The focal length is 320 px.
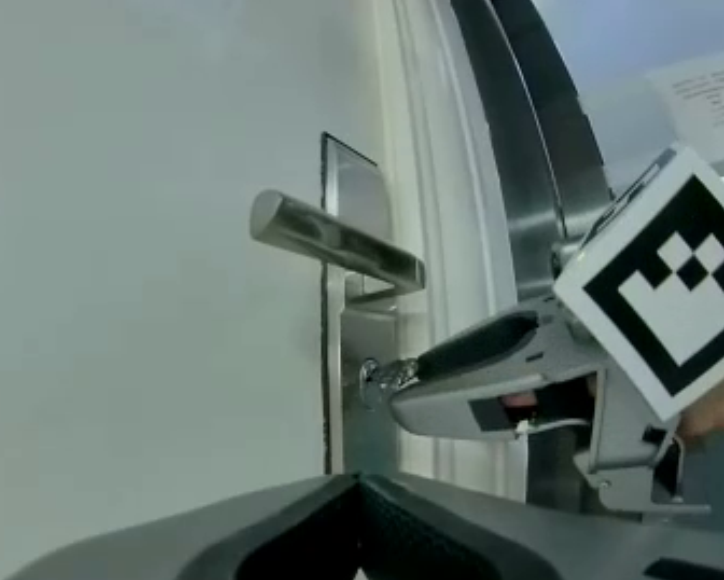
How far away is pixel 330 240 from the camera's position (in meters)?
0.147

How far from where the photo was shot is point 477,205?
0.351 metres

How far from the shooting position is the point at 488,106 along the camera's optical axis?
0.619 m

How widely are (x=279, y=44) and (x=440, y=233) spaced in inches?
8.56

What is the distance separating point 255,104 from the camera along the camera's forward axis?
206 mm

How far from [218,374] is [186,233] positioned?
76mm

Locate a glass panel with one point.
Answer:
(671, 29)

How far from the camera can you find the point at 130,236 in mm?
135

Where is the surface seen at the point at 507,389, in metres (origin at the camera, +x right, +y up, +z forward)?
(0.060, -0.040, 0.124)

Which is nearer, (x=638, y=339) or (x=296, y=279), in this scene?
(x=638, y=339)

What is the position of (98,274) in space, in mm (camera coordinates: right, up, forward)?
(-118, 9, 122)

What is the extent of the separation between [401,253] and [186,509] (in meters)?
0.178

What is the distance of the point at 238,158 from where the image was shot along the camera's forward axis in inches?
7.44

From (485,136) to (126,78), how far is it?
0.573 m

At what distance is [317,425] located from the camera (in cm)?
19.6

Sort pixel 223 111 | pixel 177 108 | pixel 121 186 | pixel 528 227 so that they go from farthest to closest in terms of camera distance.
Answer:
pixel 528 227 → pixel 223 111 → pixel 177 108 → pixel 121 186

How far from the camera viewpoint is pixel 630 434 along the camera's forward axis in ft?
0.303

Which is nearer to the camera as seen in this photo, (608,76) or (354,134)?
(354,134)
